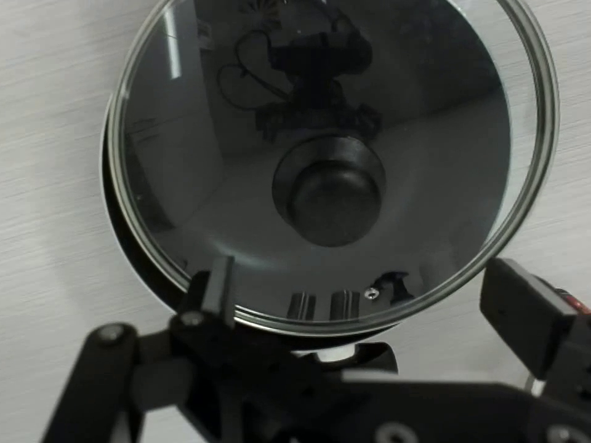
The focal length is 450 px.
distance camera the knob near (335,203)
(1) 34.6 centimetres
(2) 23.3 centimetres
(2) 23.3 centimetres
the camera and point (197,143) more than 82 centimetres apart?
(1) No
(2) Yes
(1) No
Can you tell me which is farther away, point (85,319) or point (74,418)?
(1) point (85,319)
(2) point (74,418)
(1) point (85,319)
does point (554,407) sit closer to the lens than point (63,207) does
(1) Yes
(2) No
(1) Yes
